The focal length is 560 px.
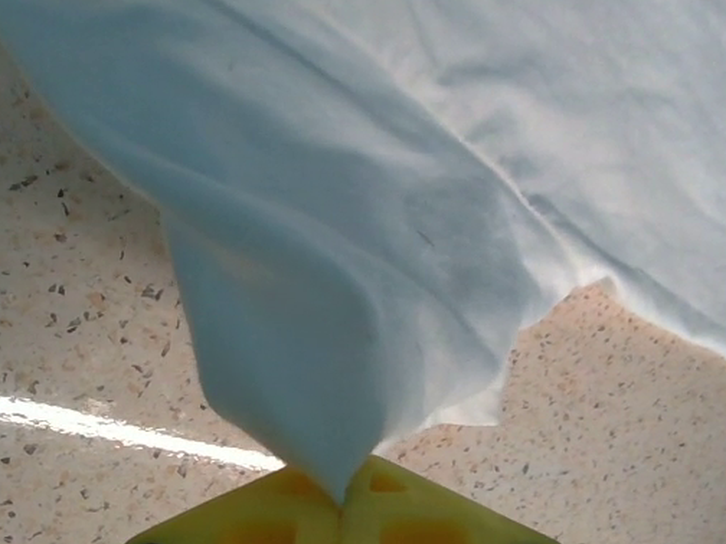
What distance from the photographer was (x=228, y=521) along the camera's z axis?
69 millimetres

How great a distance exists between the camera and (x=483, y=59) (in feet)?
0.643

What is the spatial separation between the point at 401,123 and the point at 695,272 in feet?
0.625

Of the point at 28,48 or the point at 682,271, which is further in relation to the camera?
the point at 682,271

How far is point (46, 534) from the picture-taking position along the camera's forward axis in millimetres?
153

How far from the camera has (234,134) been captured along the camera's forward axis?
155 mm

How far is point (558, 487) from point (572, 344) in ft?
0.235

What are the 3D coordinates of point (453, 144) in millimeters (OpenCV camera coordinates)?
(31, -44, 195)

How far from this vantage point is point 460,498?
75 millimetres

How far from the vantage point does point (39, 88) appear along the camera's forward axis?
130 mm

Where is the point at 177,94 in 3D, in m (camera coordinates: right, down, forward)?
(-0.049, -0.047, 0.145)

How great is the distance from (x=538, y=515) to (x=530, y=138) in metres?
0.173

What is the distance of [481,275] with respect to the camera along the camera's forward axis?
21.1cm

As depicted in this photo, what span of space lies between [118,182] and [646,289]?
23.4 centimetres

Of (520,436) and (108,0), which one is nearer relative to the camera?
(108,0)

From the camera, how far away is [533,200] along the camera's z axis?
0.220 metres

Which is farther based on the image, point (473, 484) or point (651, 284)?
point (651, 284)
